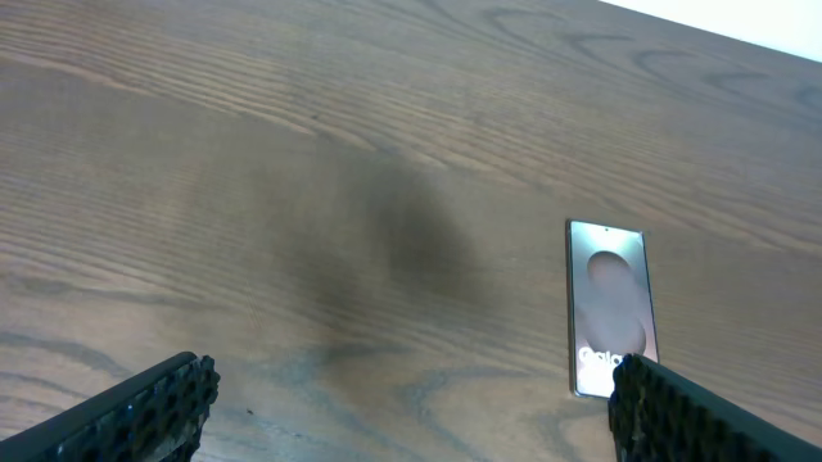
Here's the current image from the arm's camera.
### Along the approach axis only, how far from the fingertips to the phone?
The axial distance from the jaws to the phone is 0.222 metres.

